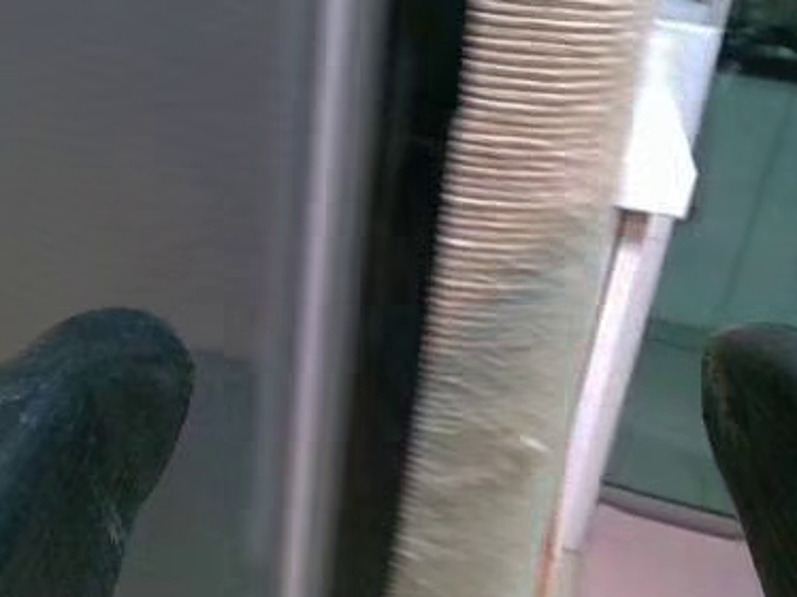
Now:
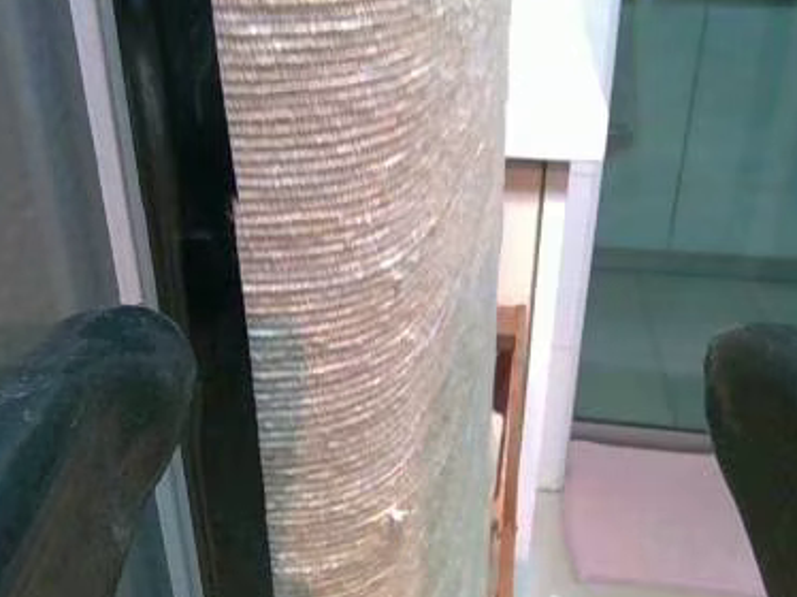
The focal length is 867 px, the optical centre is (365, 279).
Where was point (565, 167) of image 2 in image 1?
[644, 219]
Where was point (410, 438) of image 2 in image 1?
[550, 372]
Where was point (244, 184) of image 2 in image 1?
[473, 104]
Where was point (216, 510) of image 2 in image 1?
[376, 403]
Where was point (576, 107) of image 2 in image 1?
[659, 165]
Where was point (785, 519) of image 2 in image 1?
on the gripper
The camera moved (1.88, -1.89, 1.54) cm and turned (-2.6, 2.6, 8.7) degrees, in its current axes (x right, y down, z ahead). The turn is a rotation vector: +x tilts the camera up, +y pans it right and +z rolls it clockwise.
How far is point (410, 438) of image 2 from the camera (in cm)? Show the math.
Same point in image 1: (550, 372)
Lens distortion: small
Corrected for the turn = (550, 372) rotated by (2.6, -2.6, -8.7) degrees = (518, 306)
Shift in y = 306 - 438 = -132 px
Pixels from centre = 306 - 279 = 27 px
Depth = (focal length · move down - pixels from centre · move ahead) / shift = (867 · (-1.89) - 27 · 1.54) / (-132) = (-1638.63 - 41.58) / (-132) = -1680.21 / (-132) = 12.7 cm
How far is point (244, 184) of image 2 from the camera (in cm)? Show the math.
Same point in image 1: (473, 104)
Lens distortion: small
Corrected for the turn = (473, 104) rotated by (2.6, -2.6, -8.7) degrees = (403, 52)
Shift in x = 403 - 244 = 159 px
Pixels from centre = 403 - 365 = 38 px
Depth = (focal length · move right - pixels from centre · move ahead) / shift = (867 · 1.88 - 38 · 1.54) / 159 = (1629.96 - 58.52) / 159 = 1571.44 / 159 = 9.9 cm
